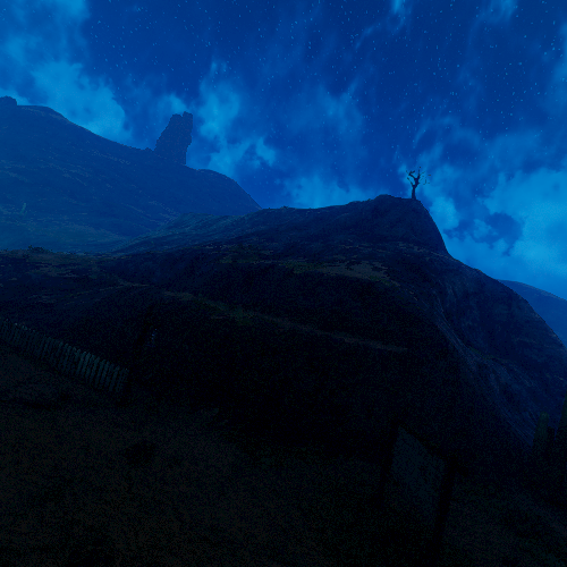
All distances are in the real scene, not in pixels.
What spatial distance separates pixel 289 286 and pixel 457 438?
9.52m

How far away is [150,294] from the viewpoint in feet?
59.7

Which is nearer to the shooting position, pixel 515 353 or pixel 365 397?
pixel 365 397

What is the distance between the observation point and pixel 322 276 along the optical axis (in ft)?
61.8

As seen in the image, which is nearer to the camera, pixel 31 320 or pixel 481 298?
pixel 31 320

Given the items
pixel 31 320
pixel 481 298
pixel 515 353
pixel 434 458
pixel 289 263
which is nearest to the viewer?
pixel 434 458

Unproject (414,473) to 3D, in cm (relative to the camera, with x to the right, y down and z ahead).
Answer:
(271, 391, 770)

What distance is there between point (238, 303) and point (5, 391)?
419 inches

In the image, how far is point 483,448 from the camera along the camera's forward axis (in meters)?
13.6

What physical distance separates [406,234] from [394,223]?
2.46 m

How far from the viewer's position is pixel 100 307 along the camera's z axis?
18.0m

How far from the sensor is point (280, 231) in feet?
132

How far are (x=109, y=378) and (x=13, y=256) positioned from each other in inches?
868

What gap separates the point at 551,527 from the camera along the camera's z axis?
9.65 metres

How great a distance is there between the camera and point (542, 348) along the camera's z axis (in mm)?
29356

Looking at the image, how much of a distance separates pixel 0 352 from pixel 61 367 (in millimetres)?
2795

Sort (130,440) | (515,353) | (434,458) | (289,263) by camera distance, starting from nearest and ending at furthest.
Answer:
(434,458) → (130,440) → (289,263) → (515,353)

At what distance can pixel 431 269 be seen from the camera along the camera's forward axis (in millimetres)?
27356

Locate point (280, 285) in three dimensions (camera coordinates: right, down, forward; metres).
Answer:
(-0.14, 0.05, 18.76)

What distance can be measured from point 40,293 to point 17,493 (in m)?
21.5

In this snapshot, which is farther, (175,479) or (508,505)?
(508,505)

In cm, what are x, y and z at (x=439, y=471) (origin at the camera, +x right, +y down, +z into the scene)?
(284, 341, 680)

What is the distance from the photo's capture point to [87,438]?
821 centimetres
